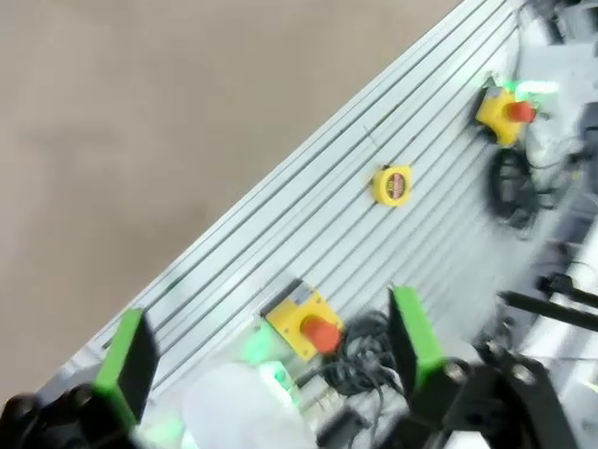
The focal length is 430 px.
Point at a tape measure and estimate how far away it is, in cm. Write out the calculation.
Location: (390, 180)
Edge pixels: (391, 166), (391, 205)
Size in the image = 205 - 166 = 39 px
Actual size ≈ 5.7 cm
Depth = focal length * actual size / size in the image = 430 * 5.7 / 39 = 62.8 cm
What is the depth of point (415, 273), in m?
0.69
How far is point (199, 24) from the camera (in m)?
0.36
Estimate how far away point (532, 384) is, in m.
0.09
